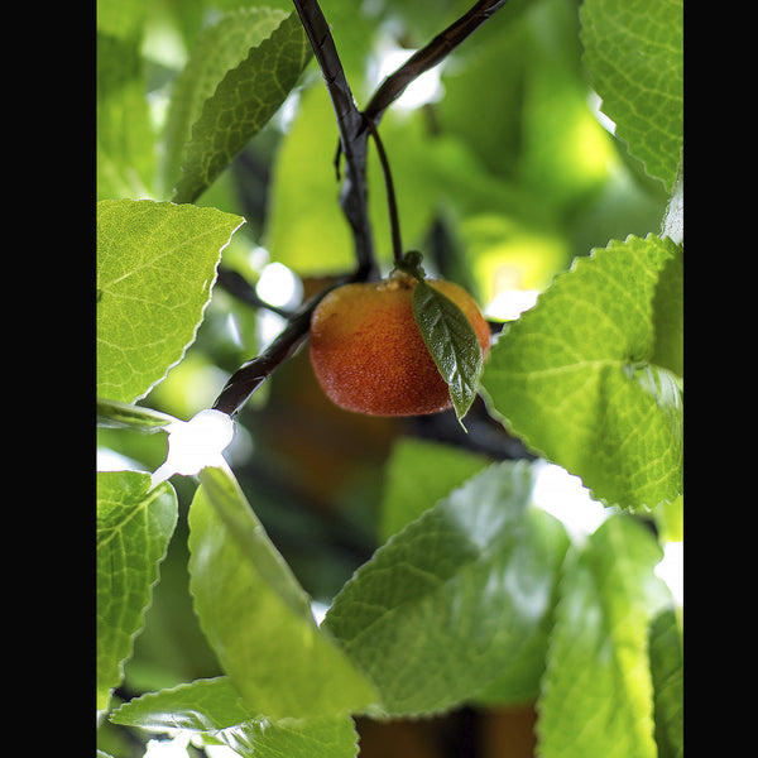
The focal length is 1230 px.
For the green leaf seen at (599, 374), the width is 6.4 cm.
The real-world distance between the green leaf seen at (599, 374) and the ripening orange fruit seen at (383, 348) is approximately 5.6 cm.
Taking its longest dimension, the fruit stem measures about 4.2 cm.
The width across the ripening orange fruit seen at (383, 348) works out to 4.8 cm.
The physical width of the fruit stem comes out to 0.2 cm.
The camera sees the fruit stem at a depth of 35.2 cm.
